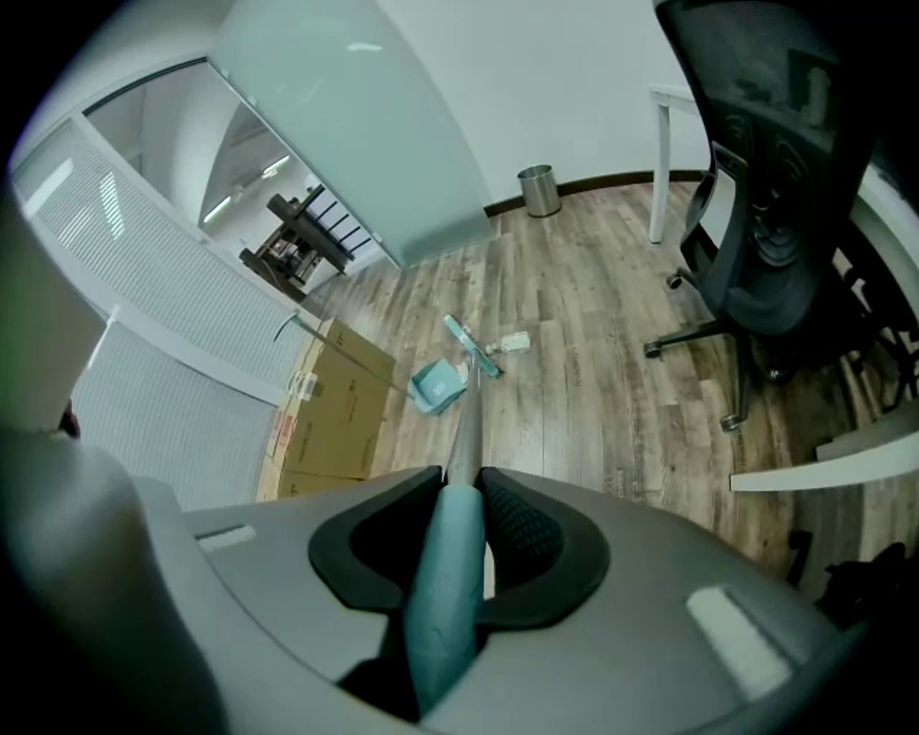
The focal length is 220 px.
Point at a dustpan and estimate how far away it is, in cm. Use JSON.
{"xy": [435, 386], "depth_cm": 103.7}
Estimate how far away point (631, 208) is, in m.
0.985
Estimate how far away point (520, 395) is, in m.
0.839
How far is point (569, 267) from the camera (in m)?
1.003
